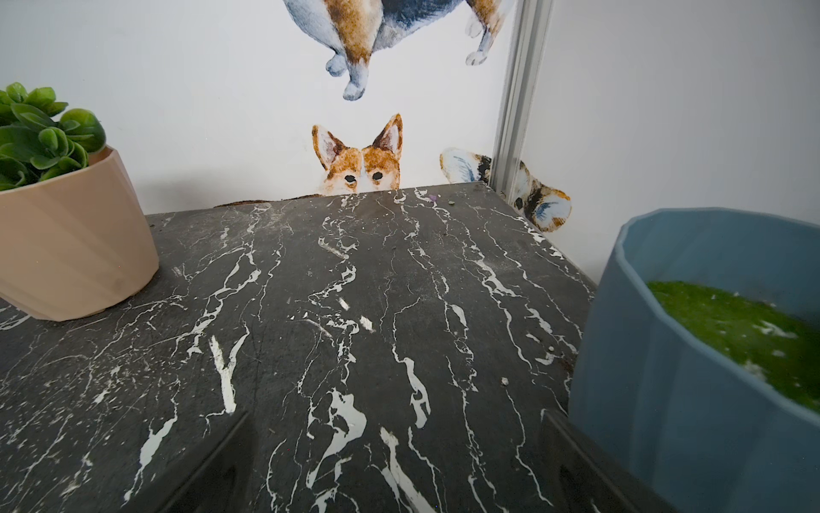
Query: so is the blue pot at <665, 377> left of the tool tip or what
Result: no
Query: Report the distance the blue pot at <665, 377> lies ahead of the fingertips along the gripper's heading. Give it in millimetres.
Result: 11
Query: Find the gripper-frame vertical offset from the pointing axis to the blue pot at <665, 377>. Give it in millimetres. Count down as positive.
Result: -9
